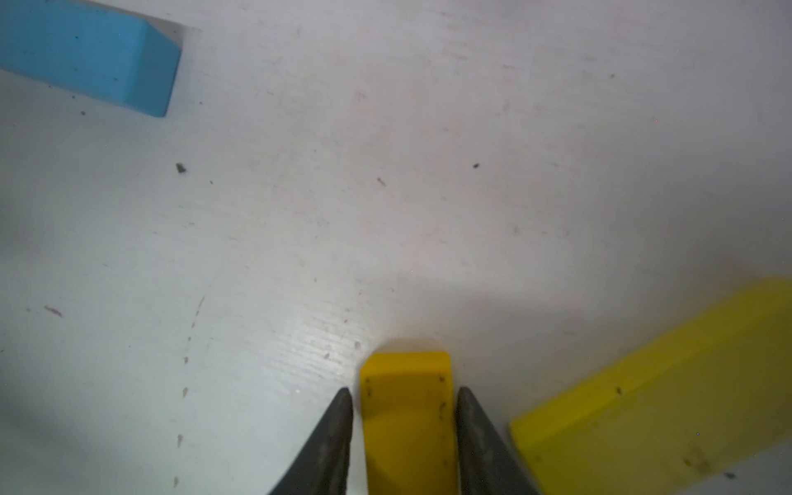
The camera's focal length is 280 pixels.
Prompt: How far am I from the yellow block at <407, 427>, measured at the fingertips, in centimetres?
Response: around 1.4 centimetres

